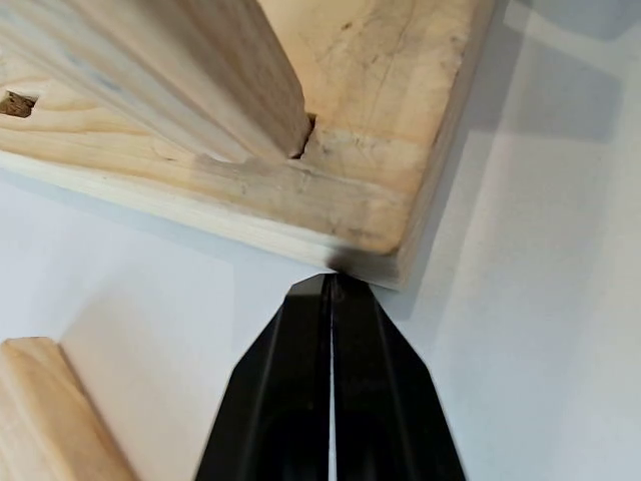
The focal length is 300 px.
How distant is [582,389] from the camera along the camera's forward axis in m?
0.078

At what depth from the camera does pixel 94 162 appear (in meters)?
0.102

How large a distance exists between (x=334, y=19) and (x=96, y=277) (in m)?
0.150

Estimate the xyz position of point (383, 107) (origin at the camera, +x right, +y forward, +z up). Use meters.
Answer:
(0.014, 0.074, 0.038)

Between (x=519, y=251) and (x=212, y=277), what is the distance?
10.9cm

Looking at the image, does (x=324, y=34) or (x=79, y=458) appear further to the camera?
(x=79, y=458)

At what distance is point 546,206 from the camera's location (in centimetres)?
9.2

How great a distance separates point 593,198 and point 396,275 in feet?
0.214

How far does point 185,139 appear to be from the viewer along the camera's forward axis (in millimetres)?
66

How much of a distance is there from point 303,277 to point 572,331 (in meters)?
0.080

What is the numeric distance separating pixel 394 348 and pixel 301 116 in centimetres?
5.7

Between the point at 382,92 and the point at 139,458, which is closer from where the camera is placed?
the point at 382,92

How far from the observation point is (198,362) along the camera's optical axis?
11.5cm

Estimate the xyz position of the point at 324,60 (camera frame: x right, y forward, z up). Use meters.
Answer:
(-0.001, 0.083, 0.055)

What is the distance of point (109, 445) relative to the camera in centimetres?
11.8

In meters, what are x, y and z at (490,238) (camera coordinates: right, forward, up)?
(0.050, 0.094, 0.007)

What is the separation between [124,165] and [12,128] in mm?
91

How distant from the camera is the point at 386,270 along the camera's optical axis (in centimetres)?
7.7

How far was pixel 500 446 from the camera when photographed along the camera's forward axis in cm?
7.9

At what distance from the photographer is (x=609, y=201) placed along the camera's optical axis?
0.287ft

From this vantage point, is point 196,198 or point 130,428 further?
point 130,428
